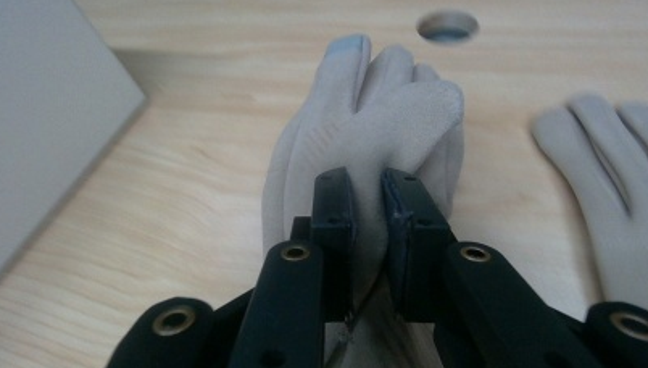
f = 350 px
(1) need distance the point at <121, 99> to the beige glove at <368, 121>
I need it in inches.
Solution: Roughly 9.6 in.
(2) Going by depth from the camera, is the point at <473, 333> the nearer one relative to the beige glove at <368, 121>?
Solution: yes
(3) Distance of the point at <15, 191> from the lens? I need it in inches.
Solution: The depth is 8.7 in.
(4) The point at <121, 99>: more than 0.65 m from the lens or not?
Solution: no
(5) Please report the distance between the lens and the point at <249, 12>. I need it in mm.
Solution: That's 370 mm.
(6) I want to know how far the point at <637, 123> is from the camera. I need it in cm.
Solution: I'd say 19.1 cm.
